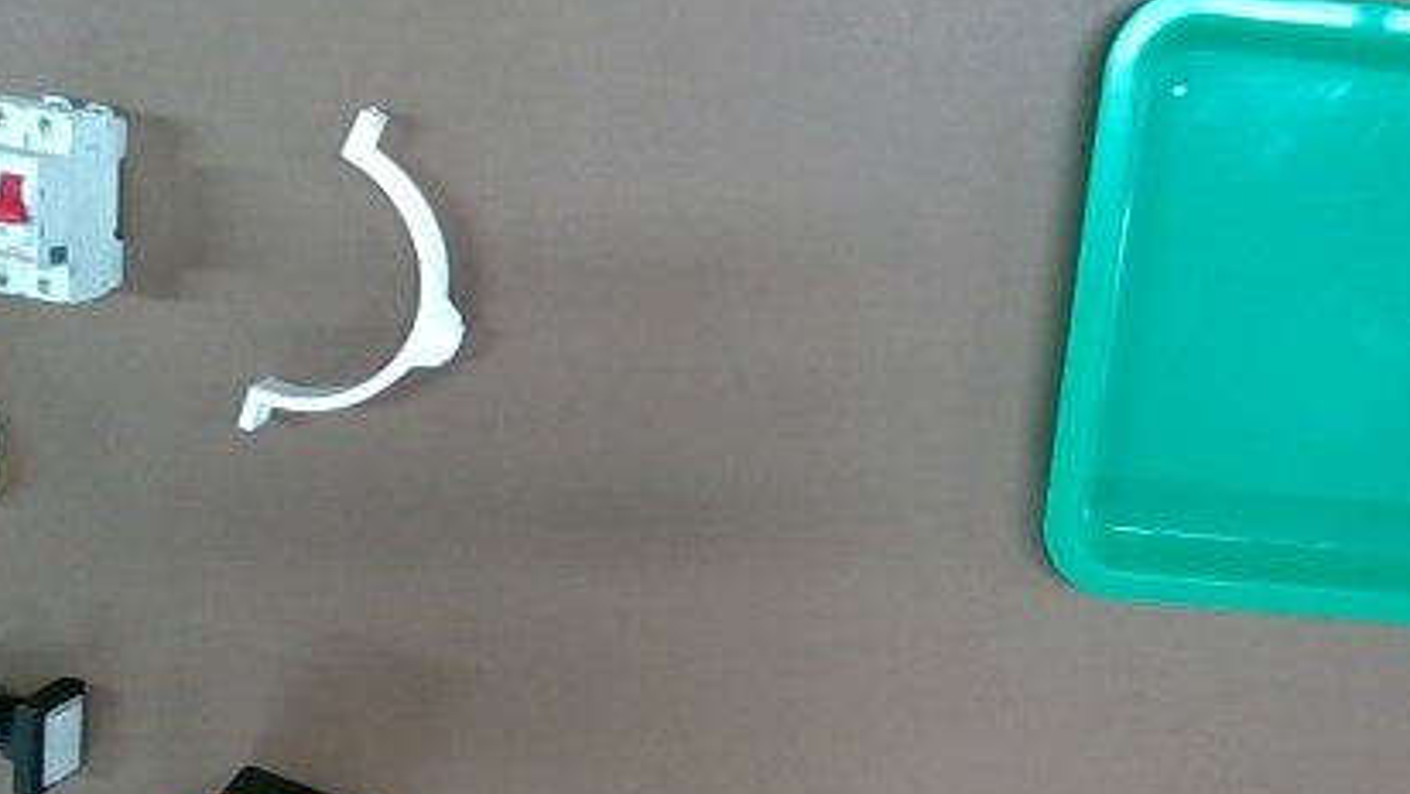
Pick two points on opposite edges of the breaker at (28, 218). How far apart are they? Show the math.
Physical size ≈ 7.7 cm
Endpoints: (27, 295), (32, 100)
Size in the image = √((32 - 27)² + (295 - 100)²) = 195 px
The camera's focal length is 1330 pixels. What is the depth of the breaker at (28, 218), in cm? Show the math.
Distance = focal length × physical size / size in the image = 1330 × 7.7 / 195 = 52.5 cm
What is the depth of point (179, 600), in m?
0.631
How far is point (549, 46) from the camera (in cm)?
55.6
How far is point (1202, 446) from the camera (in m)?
0.610
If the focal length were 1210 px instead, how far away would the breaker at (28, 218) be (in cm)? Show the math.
Distance = focal length × physical size / size in the image = 1210 × 7.7 / 195 = 47.8 cm
